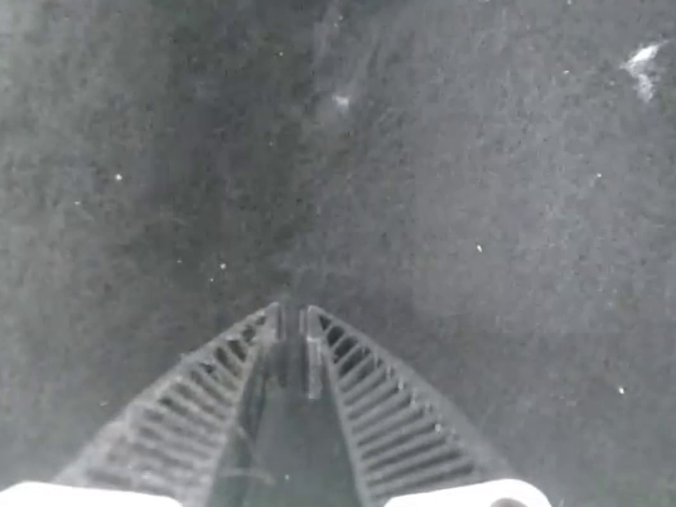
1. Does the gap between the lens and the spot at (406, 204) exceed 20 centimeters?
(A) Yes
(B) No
B
